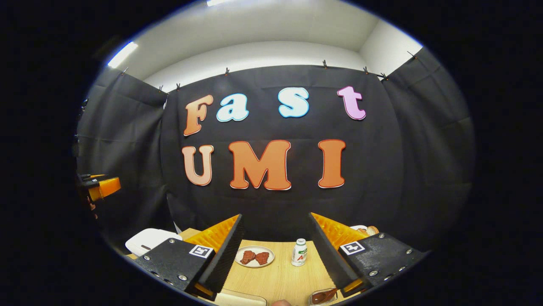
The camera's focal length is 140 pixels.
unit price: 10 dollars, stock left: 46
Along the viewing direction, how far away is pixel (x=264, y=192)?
About 785 mm from the camera.

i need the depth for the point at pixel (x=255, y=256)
Depth: 493 mm.

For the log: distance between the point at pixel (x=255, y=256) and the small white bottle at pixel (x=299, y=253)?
Somewhere around 243 mm.

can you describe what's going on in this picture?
it's a fisheye view from a gripper with two orange and black fingers reaching over a light wooden table. on the table there's a plate with something reddish brown on it and a small white bottle. behind it, a black curtain has big colorful letters spelling "fast umi".

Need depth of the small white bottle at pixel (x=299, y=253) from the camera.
I'd say 408 mm.

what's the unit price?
the unit price is 10 dollars.

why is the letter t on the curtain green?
it's not green, the t is a pinkish purple.

